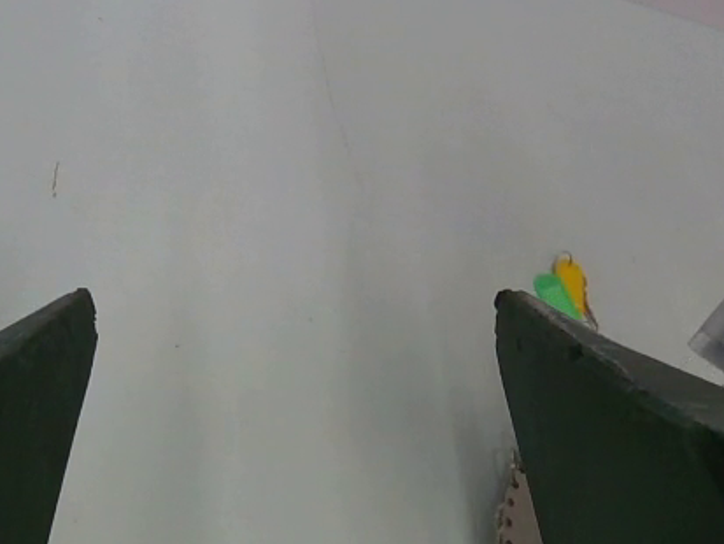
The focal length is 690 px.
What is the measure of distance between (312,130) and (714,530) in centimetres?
42.9

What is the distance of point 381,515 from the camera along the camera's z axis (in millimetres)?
364

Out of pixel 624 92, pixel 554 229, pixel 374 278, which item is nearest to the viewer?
pixel 374 278

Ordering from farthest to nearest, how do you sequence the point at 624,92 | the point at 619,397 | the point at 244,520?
1. the point at 624,92
2. the point at 244,520
3. the point at 619,397

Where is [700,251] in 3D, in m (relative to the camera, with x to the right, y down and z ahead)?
(0.286, -0.018, 0.606)

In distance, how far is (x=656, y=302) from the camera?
0.547 meters

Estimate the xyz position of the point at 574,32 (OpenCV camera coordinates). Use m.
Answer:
(0.219, -0.248, 0.713)

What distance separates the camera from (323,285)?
0.420 m

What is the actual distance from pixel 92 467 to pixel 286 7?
1.259 ft

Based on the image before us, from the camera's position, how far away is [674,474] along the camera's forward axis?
8.5 cm

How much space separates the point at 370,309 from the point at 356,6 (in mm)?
294

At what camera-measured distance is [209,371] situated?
1.183ft

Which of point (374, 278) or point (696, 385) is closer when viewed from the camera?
point (696, 385)

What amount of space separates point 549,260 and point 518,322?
0.394 m

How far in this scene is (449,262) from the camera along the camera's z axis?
1.556 feet

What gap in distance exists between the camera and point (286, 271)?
41.3cm

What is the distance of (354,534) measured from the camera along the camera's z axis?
352 mm

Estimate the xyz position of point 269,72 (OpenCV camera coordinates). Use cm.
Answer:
(-6.9, -14.6, 49.2)

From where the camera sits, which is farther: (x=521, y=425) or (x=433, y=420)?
(x=433, y=420)

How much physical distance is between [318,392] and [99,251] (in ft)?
0.470

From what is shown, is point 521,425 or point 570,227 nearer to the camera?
point 521,425

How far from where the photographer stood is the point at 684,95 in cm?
74.1

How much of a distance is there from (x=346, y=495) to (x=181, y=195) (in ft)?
0.642
